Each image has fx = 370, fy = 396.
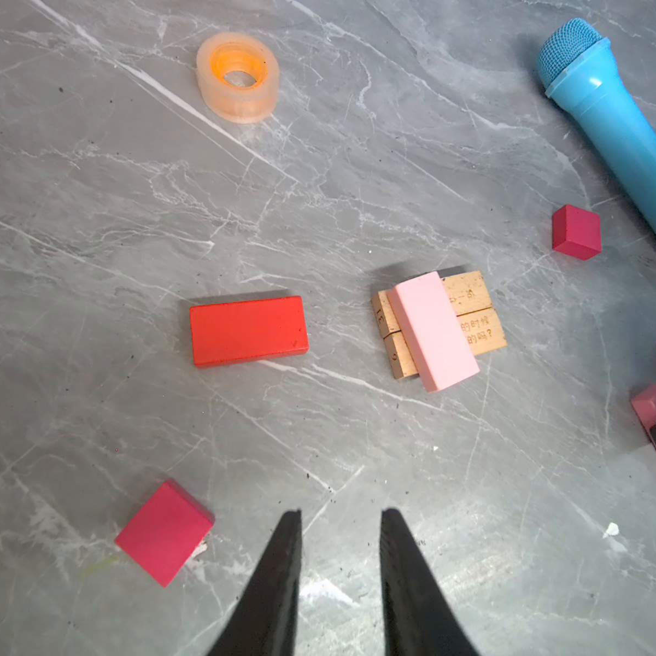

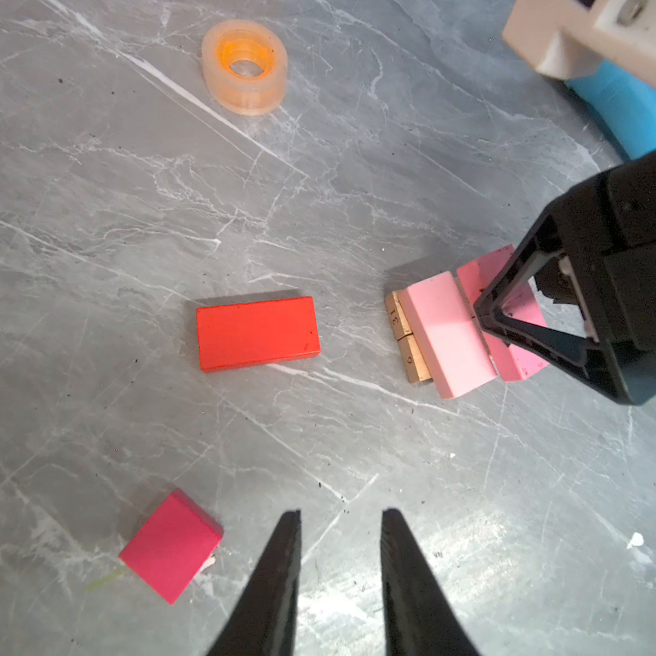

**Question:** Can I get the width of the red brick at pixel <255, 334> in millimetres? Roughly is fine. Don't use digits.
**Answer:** thirty-one millimetres

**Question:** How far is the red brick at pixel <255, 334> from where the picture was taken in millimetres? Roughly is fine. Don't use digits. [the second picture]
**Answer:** one hundred eighty-eight millimetres

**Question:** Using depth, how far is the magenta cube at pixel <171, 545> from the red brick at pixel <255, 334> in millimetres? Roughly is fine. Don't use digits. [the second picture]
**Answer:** ninety-four millimetres

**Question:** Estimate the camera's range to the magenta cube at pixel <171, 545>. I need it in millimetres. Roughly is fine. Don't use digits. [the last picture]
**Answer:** one hundred fifty-nine millimetres

